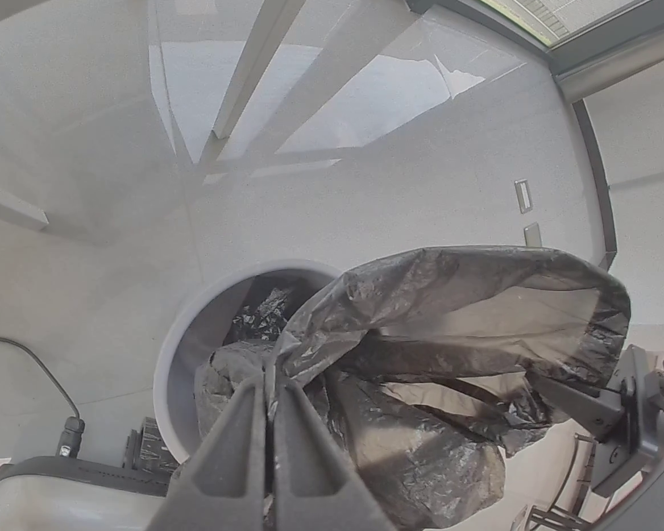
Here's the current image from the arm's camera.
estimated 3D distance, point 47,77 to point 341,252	624 mm.
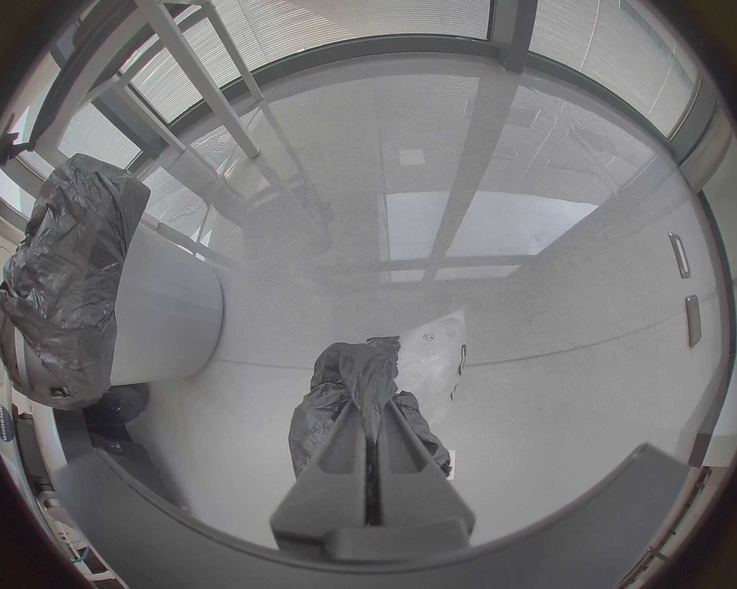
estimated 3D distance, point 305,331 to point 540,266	274 mm.
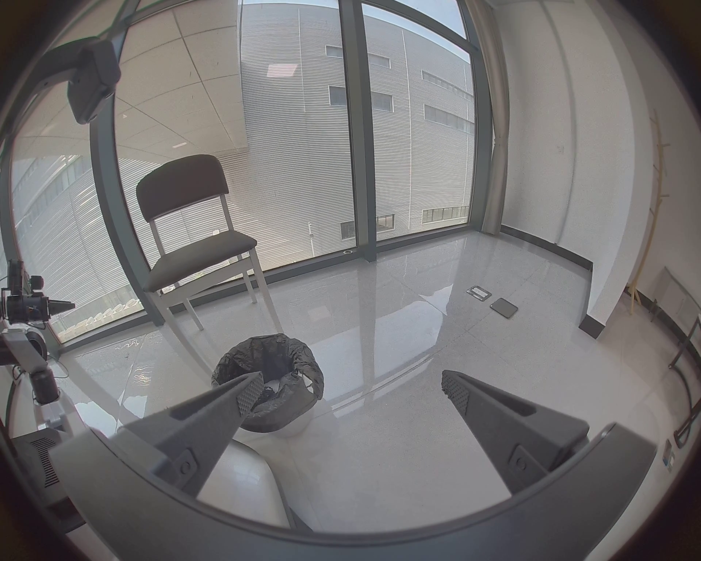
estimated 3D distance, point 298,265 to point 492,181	2053 mm.
